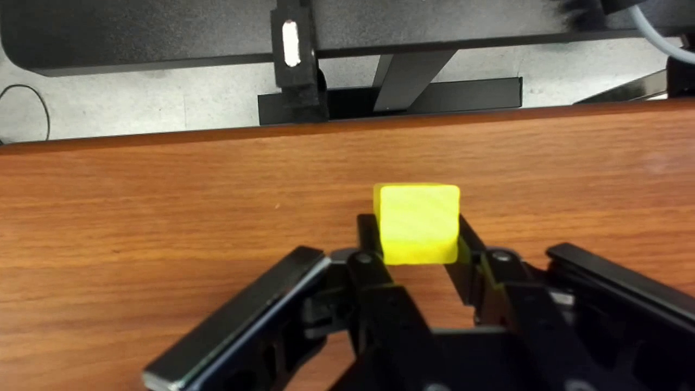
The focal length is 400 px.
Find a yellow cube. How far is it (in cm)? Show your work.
Position in the image: (416, 207)
Endpoints: (416, 183), (416, 264)
Apparent span = 264 - 183 = 81 px
Physical span ≈ 3.2 cm
Distance = focal length * physical span / apparent span = 400 * 3.2 / 81 = 15.8 cm
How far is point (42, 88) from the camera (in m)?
1.013
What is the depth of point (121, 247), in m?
0.220
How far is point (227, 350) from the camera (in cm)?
8.6
